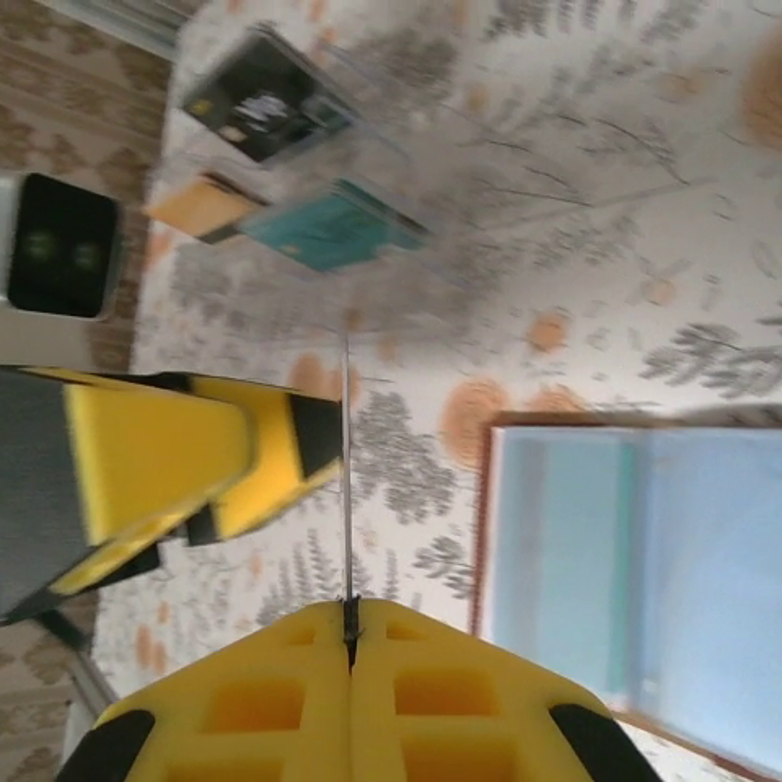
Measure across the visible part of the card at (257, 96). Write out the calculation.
Real span ≈ 5.1 cm
Edge pixels: (224, 63), (308, 147)
Span in the image = sqrt((308 - 224)^2 + (147 - 63)^2) = 119 px
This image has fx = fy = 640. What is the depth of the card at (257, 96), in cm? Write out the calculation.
Distance = focal length * real span / span in the image = 640 * 5.1 / 119 = 27.4 cm
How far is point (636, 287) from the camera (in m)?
0.237
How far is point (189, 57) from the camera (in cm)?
67.1
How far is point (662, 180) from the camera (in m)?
0.234
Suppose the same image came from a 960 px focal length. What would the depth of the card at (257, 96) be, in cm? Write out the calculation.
Distance = focal length * real span / span in the image = 960 * 5.1 / 119 = 41.1 cm
